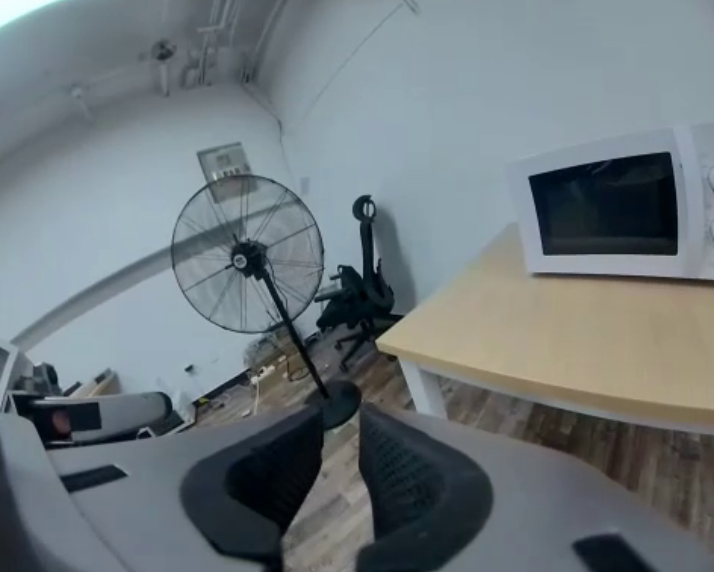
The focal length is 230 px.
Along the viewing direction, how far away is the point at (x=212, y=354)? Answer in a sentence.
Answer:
The z-distance from the camera to the point at (x=212, y=354) is 2245 millimetres.
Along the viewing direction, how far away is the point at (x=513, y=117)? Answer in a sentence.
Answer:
The z-distance from the camera to the point at (x=513, y=117) is 973 millimetres.
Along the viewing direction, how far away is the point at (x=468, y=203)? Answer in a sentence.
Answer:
The z-distance from the camera to the point at (x=468, y=203) is 1425 millimetres.
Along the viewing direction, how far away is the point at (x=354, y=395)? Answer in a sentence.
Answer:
The z-distance from the camera to the point at (x=354, y=395) is 1546 millimetres.
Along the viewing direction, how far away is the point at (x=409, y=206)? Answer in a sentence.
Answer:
The z-distance from the camera to the point at (x=409, y=206) is 1774 millimetres.
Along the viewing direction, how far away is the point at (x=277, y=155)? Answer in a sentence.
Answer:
The z-distance from the camera to the point at (x=277, y=155) is 2535 millimetres.
